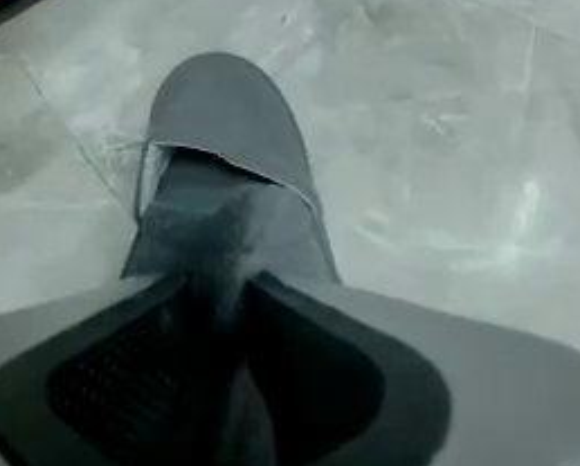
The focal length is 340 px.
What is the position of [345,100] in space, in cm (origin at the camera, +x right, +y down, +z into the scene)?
(4.6, -10.0, 25.5)

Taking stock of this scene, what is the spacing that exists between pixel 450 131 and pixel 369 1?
182mm

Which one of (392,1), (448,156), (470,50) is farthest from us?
(392,1)

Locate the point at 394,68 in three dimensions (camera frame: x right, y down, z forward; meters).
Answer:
(0.094, -0.132, 0.269)

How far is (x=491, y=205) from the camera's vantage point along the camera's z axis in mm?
222

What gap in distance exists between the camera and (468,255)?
211 millimetres

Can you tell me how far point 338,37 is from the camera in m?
0.29

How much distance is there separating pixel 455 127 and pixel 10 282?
335 millimetres

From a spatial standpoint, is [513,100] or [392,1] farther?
[392,1]

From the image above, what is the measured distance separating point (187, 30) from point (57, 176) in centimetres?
19.7

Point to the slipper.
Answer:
(221, 151)

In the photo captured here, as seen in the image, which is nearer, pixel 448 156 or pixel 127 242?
pixel 127 242

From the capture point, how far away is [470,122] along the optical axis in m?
0.25

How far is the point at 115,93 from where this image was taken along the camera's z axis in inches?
10.17

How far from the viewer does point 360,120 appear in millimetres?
248

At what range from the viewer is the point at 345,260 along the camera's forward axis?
0.21m

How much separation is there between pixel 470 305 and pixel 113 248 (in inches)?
8.47

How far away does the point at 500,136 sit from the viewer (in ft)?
0.80
